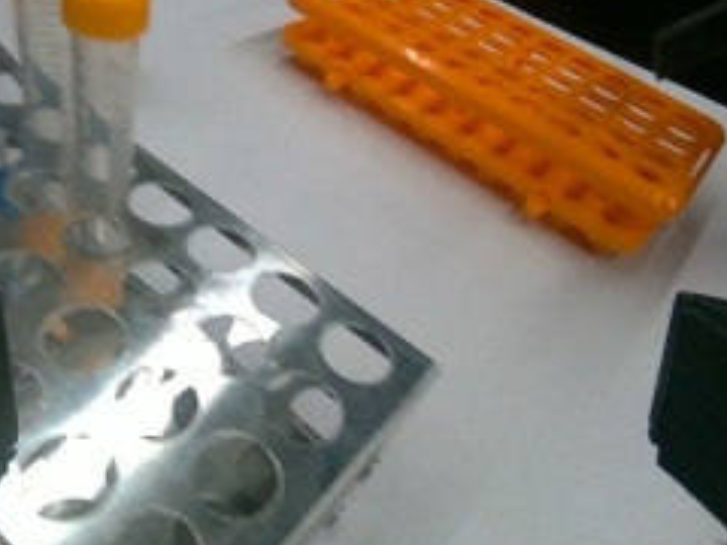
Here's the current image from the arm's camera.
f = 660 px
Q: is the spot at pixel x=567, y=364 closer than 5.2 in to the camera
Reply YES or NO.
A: NO
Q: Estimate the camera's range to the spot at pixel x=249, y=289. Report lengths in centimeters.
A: 16.9 cm
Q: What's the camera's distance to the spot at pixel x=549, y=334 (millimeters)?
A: 308 mm
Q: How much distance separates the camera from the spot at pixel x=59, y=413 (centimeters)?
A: 12.8 cm
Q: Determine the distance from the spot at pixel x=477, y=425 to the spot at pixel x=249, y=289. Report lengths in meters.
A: 0.126 m
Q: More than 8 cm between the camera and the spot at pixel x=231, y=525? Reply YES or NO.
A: YES
